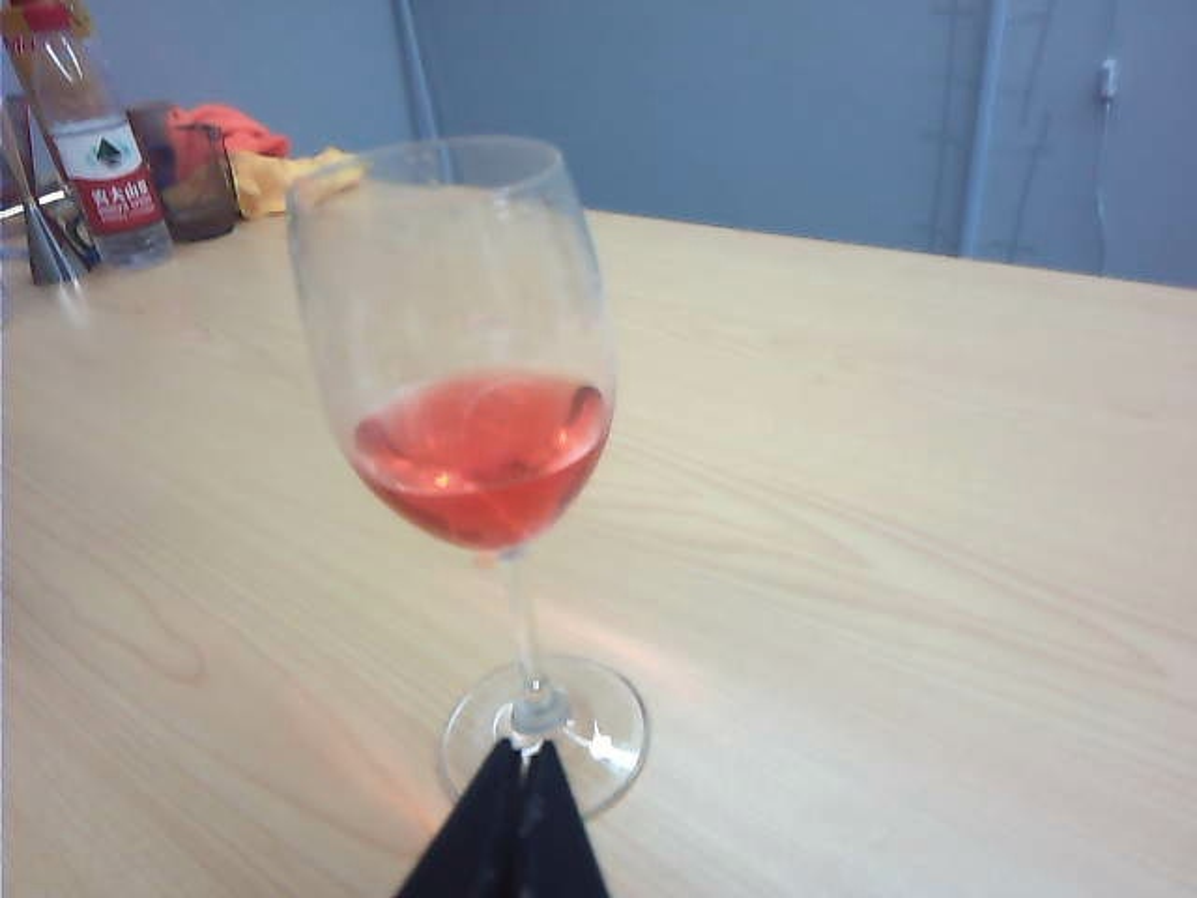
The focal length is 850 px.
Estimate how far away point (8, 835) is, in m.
0.292
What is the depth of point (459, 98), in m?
2.413
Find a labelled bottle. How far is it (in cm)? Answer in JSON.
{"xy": [88, 130], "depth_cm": 77.6}
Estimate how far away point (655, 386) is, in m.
0.527
